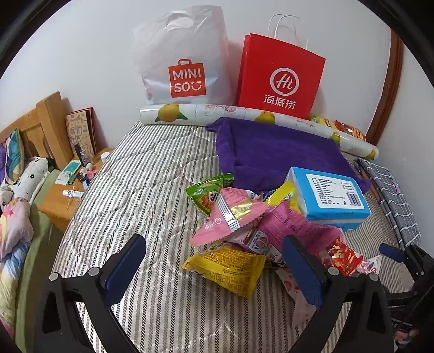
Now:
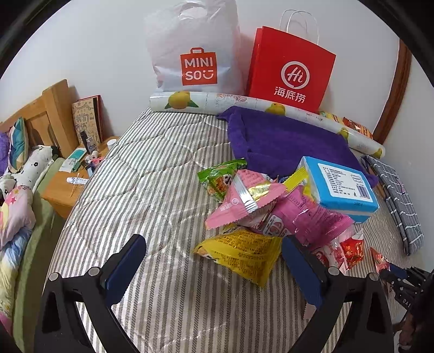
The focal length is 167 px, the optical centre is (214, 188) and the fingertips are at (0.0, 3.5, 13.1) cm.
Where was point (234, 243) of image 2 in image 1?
[218, 260]
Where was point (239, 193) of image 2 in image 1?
[222, 212]
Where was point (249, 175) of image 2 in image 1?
[232, 194]
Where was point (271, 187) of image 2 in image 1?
[253, 206]
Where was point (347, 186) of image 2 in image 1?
[337, 195]
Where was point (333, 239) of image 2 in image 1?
[321, 251]
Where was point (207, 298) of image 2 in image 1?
[196, 310]
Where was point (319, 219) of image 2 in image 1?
[304, 233]
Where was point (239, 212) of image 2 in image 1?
[223, 230]
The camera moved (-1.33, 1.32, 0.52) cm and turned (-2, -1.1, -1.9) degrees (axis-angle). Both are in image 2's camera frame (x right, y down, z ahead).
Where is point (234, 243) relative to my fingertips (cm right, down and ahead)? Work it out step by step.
Same point in image 1: (218, 260)
Lens distortion: small
Corrected for the turn = (218, 260) rotated by (2, 1.1, 1.9) degrees = (219, 253)
Parallax in x = 219 - 234 = -15 px
Pixels from centre = 219 - 214 = 5 px
Depth = (focal length * move right - pixels from centre * move ahead) / parallax = (167 * (-1.33) - 5 * 0.52) / (-15) = (-222.11 - 2.6) / (-15) = -224.71 / (-15) = 15.0 cm
Right of the camera: about 1.9 cm
Down from the camera: about 5.1 cm
Offset = (right, down, depth) - fingertips = (1.9, 5.1, 15.0) - (0.0, 3.5, 13.1) = (1.9, 1.6, 1.9) cm
Between the fingers? no
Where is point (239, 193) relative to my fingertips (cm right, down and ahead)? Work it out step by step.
Same point in image 1: (222, 212)
Lens distortion: small
Corrected for the turn = (222, 212) rotated by (2, 1.1, 1.9) degrees = (224, 206)
Parallax in x = 224 - 239 = -15 px
Pixels from centre = 224 - 214 = 10 px
Depth = (focal length * move right - pixels from centre * move ahead) / parallax = (167 * (-1.33) - 10 * 0.52) / (-15) = (-222.11 - 5.2) / (-15) = -227.31 / (-15) = 15.2 cm
Right of the camera = (x - centre x) * depth / focal length = (239 - 214) * 15.2 / 167 = 2.3 cm
Down from the camera = (y - centre y) * depth / focal length = (193 - 188) * 15.2 / 167 = 0.5 cm
Offset = (right, down, depth) - fingertips = (2.3, 0.5, 15.2) - (0.0, 3.5, 13.1) = (2.3, -3.0, 2.1) cm
Between the fingers? no
